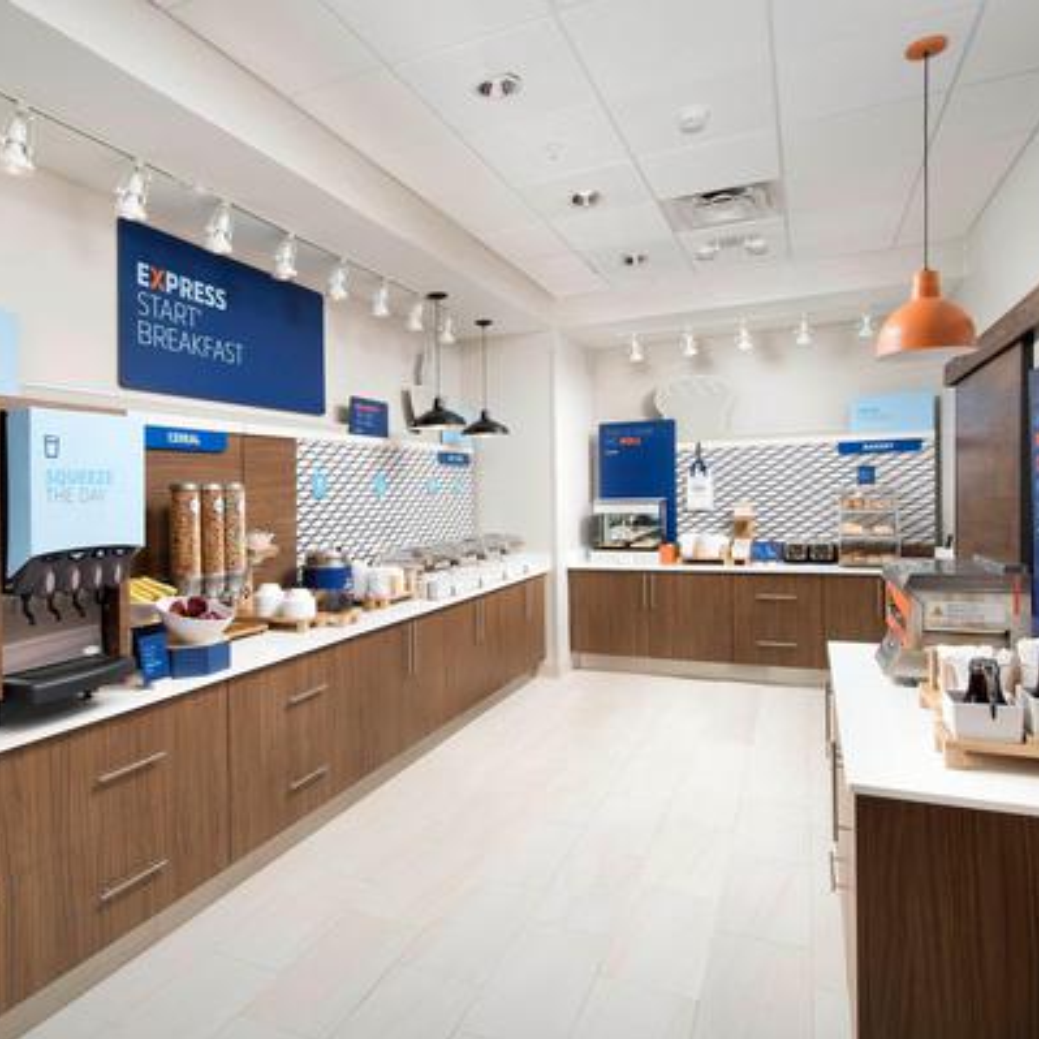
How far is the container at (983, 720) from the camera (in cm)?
171.2
